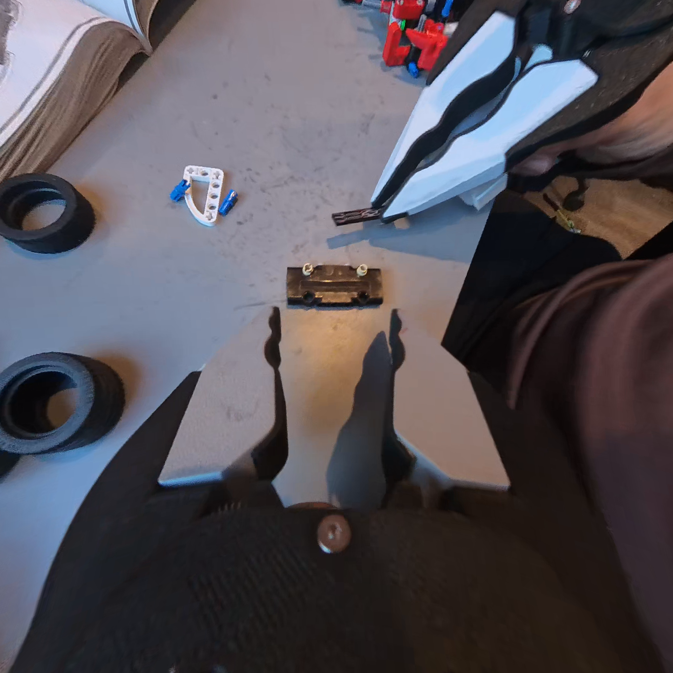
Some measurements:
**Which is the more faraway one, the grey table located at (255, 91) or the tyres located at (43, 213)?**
It's the grey table.

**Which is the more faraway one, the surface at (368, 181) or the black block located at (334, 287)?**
It's the surface at (368, 181).

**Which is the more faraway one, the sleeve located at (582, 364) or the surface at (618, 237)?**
It's the surface at (618, 237).

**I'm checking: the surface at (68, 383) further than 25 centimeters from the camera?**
no

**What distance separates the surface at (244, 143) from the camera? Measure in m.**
Close to 0.192 meters.

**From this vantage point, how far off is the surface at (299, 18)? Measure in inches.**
9.1 inches.

